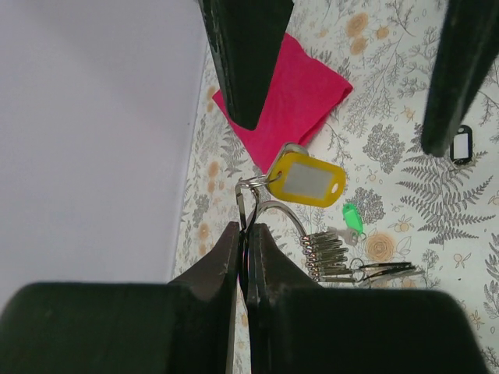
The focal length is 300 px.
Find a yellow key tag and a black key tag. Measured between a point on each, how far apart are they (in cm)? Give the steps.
Yellow key tag: at (309, 181), depth ≈ 13.5 cm
Black key tag: at (461, 148), depth ≈ 35.0 cm
Offset across the image ≈ 22.5 cm
Depth offset = 35.0 − 13.5 = 21.5 cm
Total distance = √(offset across the image² + depth offset²) = √(22.5² + 21.5²) = 31.1 cm
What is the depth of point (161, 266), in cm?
78.1
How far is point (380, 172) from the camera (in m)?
0.42
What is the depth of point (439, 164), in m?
0.37
